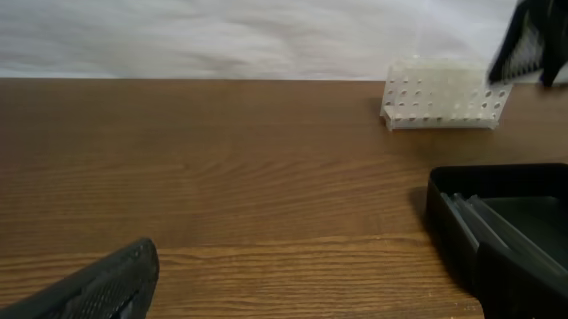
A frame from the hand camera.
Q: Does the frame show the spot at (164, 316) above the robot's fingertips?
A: No.
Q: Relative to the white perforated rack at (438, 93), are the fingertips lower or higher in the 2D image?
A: Lower.
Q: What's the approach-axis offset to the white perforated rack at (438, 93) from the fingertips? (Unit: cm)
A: Approximately 37.3cm.
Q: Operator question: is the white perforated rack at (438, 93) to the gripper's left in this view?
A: No.
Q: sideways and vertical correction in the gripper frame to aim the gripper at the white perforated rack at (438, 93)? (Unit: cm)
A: Right by 16.5cm, then down by 6.9cm.
